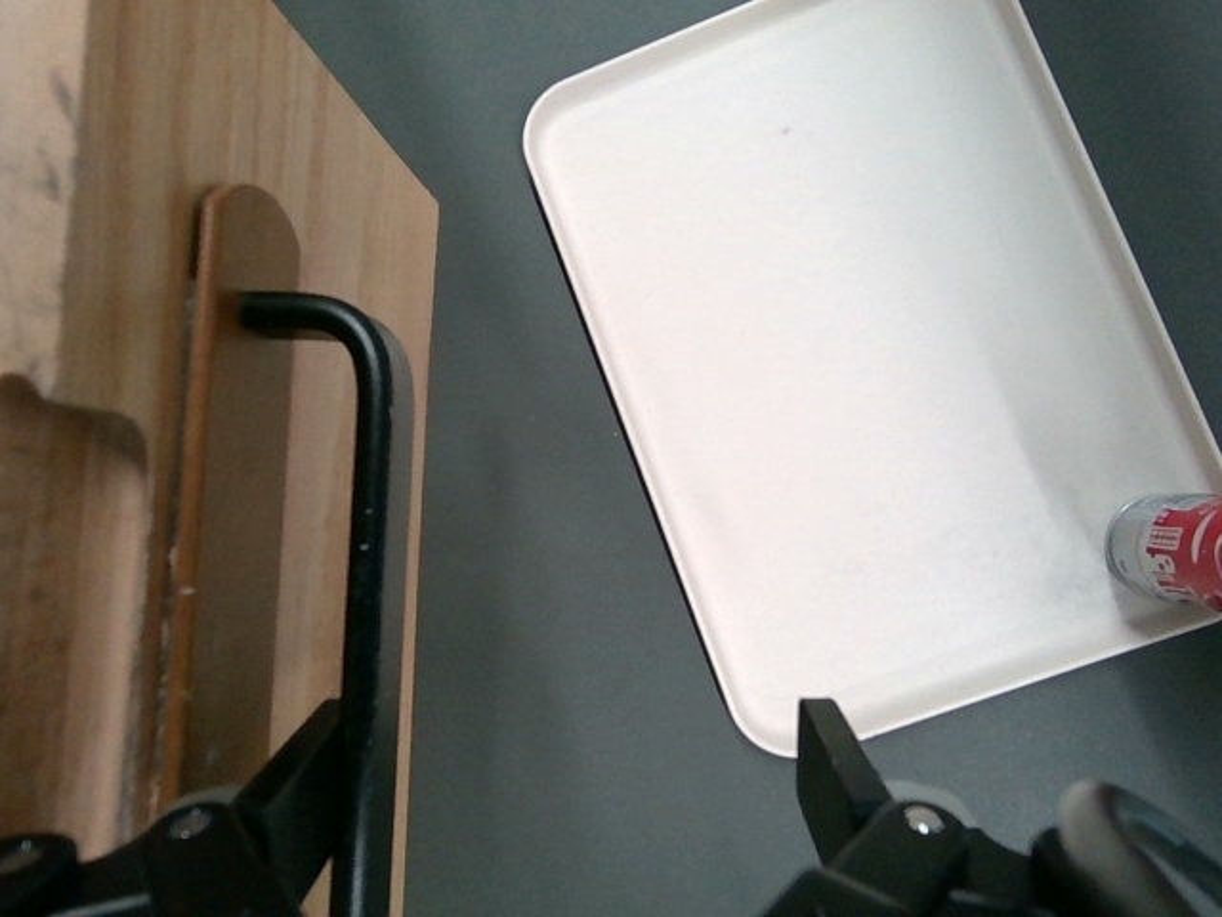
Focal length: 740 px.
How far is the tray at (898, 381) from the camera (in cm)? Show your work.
Physical size ≈ 27.3 cm
Opposite edges: (631, 440), (1131, 256)
Apparent size = √((1131 - 631)² + (440 - 256)²) = 533 px
Depth = focal length × physical size / apparent size = 740 × 27.3 / 533 = 37.9 cm
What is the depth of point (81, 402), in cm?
11.5
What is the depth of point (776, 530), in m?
0.391
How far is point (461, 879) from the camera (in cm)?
40.6
